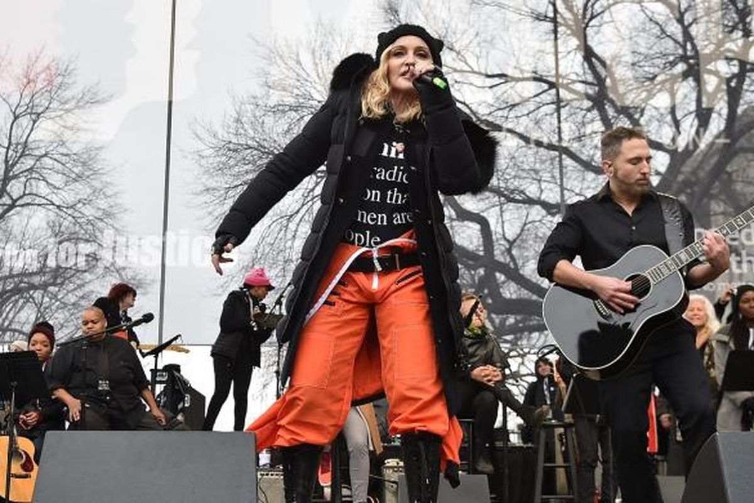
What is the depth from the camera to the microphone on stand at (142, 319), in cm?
869.5
